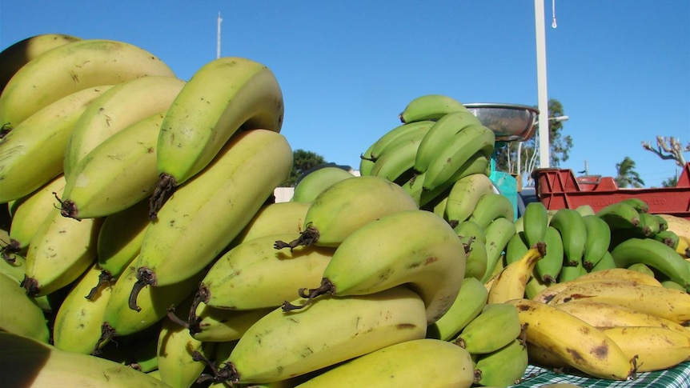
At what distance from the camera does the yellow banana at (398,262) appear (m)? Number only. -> 0.544
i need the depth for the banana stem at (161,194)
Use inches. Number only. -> 22.5
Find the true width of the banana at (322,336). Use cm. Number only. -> 4.8
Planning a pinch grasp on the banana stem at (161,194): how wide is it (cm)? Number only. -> 1.2
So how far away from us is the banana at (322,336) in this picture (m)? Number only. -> 0.532
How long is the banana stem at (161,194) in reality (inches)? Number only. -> 1.5
